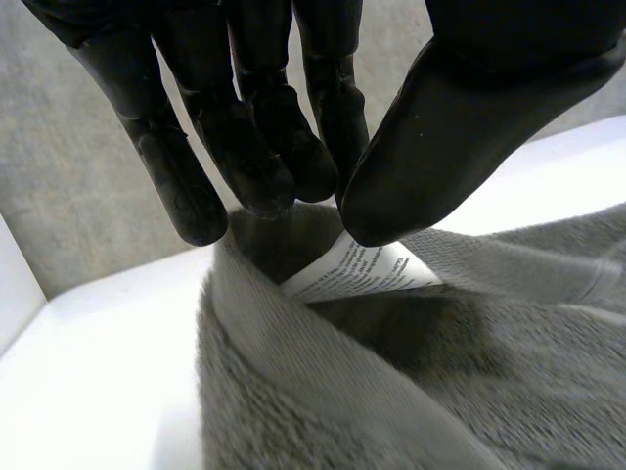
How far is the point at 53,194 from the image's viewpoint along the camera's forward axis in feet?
1.893

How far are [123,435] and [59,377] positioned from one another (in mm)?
148

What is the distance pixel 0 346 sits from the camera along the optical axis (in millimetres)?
474

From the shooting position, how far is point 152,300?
0.518 meters

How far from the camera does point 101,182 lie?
0.594 meters

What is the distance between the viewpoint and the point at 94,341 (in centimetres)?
45.3

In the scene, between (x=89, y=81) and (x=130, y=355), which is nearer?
(x=130, y=355)

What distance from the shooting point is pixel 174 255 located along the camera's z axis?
0.655 meters

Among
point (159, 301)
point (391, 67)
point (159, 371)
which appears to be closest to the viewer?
point (159, 371)

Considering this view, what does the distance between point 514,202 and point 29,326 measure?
2.234 ft

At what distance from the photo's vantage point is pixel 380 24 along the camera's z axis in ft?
2.159

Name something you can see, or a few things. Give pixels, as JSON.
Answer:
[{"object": "white label", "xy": [362, 269]}, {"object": "towel", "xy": [391, 393]}]

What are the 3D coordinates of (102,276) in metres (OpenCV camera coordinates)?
(-0.349, 0.063, 0.629)

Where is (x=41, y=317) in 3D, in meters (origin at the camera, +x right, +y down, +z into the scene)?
(-0.391, 0.114, 0.546)

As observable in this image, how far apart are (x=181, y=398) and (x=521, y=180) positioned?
54.1cm

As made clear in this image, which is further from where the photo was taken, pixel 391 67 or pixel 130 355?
pixel 391 67

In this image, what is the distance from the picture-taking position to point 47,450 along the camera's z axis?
1.017 feet

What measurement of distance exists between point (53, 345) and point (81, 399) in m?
0.146
